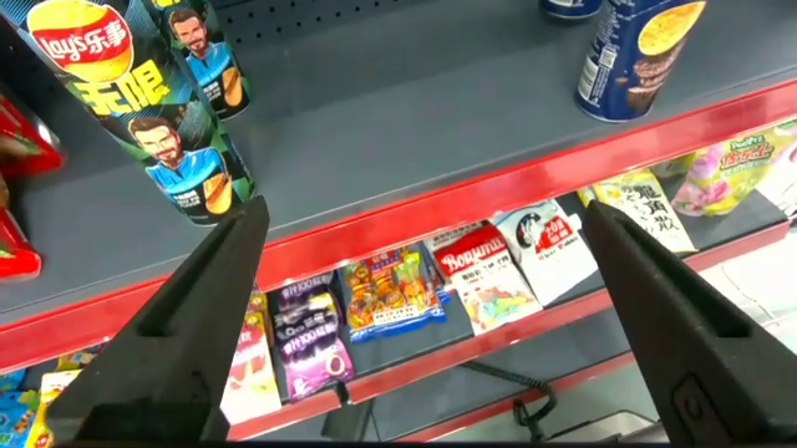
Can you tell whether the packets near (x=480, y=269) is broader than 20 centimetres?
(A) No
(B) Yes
(A)
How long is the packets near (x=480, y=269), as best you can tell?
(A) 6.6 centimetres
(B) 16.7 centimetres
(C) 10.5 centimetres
(B)
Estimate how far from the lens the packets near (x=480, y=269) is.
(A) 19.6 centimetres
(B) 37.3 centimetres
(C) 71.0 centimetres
(C)
